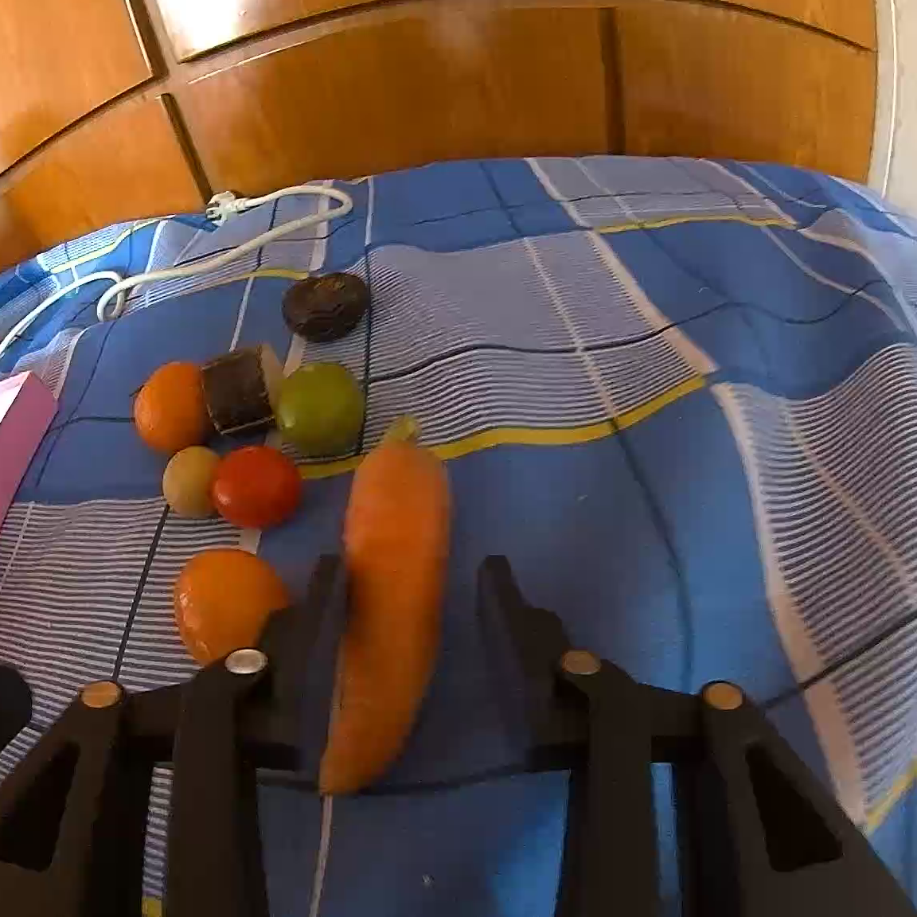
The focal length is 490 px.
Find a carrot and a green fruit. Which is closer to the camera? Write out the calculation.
Carrot: pixel (397, 509), depth ≈ 12.2 cm
Green fruit: pixel (322, 401), depth ≈ 16.5 cm
Comparison: 12.2 < 16.5
Closer to the camera: carrot
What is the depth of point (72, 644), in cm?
13.5
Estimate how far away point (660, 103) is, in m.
0.328
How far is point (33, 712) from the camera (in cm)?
11.5
